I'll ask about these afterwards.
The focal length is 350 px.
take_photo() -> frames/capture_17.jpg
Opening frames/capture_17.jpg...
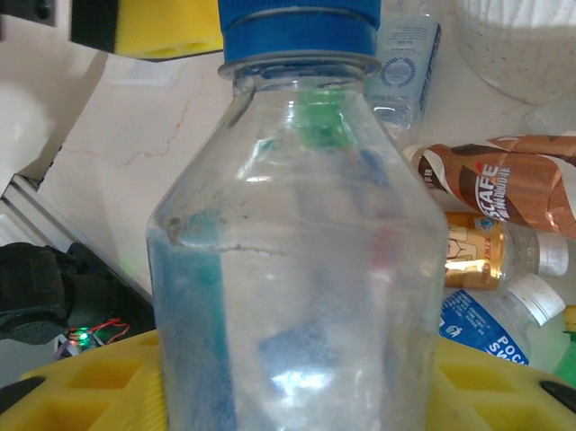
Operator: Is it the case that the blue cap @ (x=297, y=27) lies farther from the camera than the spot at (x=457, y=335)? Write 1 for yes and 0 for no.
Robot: 0
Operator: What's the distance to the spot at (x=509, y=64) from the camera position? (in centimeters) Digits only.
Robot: 27.0
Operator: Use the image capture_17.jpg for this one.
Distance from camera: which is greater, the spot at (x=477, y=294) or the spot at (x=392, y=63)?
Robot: spot at (x=392, y=63)
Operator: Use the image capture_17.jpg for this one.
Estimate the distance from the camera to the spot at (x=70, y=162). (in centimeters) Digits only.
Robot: 53.2
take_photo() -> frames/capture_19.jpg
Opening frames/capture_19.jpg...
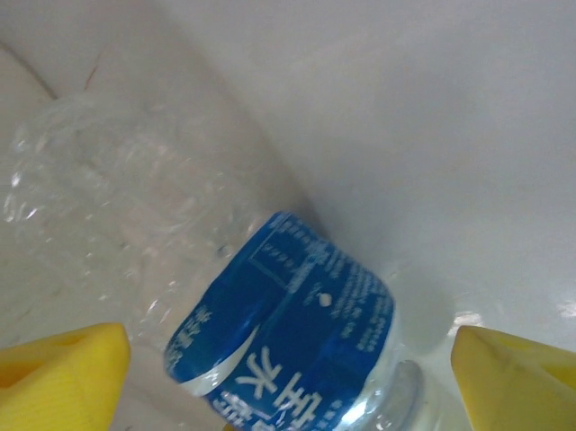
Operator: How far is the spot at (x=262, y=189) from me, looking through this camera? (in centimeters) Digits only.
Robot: 13.8
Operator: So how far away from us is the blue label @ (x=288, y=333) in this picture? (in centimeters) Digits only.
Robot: 8.4
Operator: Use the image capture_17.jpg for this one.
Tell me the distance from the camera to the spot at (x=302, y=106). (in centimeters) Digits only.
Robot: 6.3
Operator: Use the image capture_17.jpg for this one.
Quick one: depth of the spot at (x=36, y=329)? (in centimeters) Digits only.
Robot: 32.7
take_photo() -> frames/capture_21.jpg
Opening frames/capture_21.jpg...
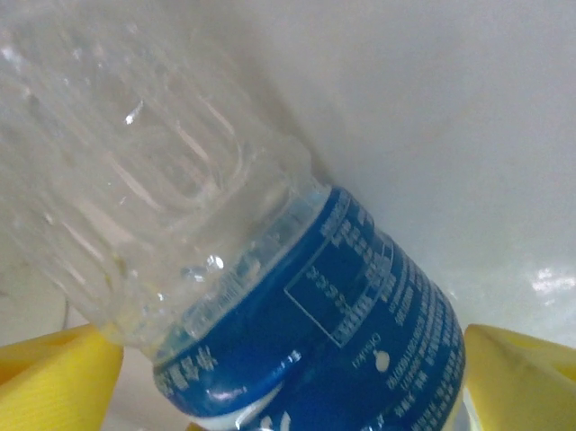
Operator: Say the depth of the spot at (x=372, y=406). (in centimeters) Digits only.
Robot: 6.5
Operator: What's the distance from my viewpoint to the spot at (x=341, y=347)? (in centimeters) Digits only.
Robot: 6.7
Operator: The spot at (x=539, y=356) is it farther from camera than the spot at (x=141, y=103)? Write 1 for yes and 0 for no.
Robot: 0
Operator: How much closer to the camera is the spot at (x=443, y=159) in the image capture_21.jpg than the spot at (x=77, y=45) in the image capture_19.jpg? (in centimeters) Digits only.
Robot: 4.8
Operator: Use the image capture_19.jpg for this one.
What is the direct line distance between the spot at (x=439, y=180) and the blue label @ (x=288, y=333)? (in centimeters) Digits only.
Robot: 7.1
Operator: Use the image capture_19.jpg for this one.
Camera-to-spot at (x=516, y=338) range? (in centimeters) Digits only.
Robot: 8.2
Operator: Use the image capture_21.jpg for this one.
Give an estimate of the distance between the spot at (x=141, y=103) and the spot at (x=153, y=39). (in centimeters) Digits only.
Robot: 2.0
